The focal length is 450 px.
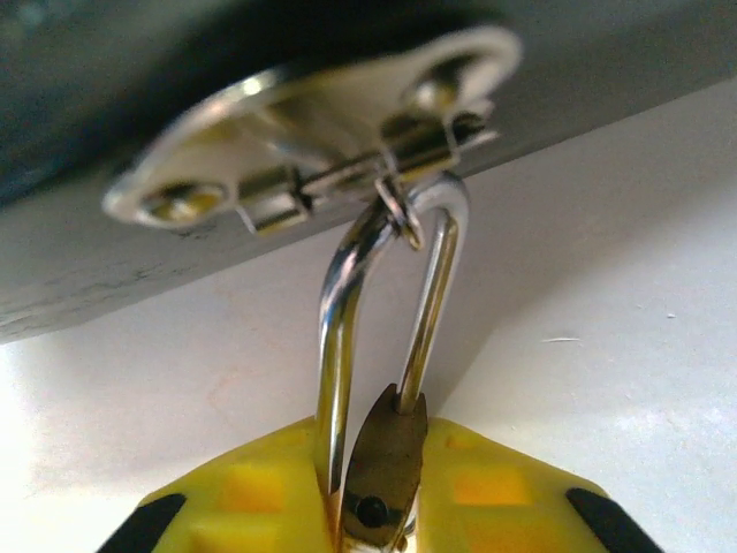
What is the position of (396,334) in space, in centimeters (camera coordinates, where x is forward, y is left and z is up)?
(10.4, -0.6, -1.3)

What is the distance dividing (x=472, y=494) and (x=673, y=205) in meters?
0.066

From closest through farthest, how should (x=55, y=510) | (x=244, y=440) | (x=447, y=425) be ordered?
(x=447, y=425), (x=244, y=440), (x=55, y=510)

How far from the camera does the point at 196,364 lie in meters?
0.119

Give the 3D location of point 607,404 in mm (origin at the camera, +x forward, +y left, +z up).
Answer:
(94, -50, -27)

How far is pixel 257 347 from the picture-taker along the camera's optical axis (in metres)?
0.114

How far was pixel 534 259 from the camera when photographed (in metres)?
0.094

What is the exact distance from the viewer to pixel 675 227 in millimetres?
87

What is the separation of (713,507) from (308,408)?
89 millimetres

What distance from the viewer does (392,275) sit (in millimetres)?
103

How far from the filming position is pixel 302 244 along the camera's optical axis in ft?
0.352

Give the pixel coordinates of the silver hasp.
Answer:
[312, 128]

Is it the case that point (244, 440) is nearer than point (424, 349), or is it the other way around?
point (424, 349)

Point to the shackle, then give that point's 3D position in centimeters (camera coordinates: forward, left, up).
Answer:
(336, 334), at (6.7, 0.5, -0.9)

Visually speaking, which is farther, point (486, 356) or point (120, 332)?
point (120, 332)

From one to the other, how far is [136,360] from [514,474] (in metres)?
0.102

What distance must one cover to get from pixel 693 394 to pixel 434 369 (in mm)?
52

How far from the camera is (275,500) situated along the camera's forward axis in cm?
6.7

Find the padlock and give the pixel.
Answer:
(386, 467)

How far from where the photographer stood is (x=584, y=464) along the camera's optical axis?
9.7cm
